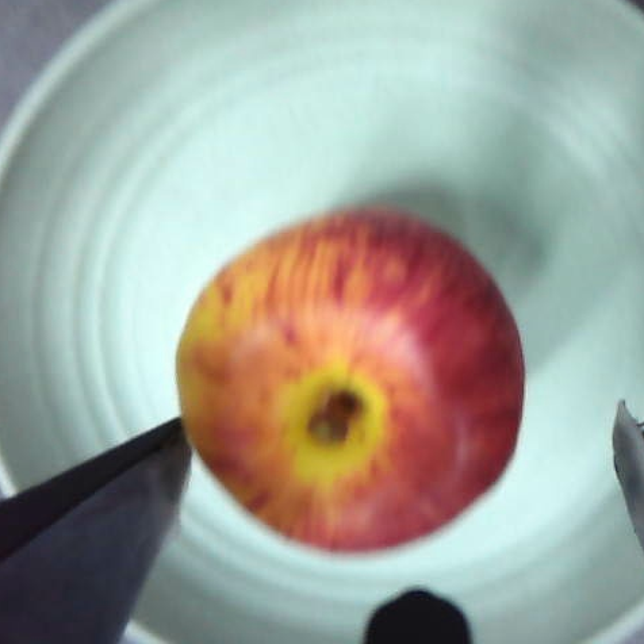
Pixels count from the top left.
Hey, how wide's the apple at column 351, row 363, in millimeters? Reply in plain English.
The real width of the apple at column 351, row 363 is roughly 61 millimeters.
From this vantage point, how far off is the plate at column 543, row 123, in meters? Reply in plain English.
From where the picture was taken, the plate at column 543, row 123 is about 0.159 meters away.
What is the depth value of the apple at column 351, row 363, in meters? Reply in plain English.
In this image, the depth of the apple at column 351, row 363 is roughly 0.100 meters.
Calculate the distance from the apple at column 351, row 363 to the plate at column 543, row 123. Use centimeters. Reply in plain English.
Taking depth into account, the apple at column 351, row 363 and the plate at column 543, row 123 are 9.4 centimeters apart.
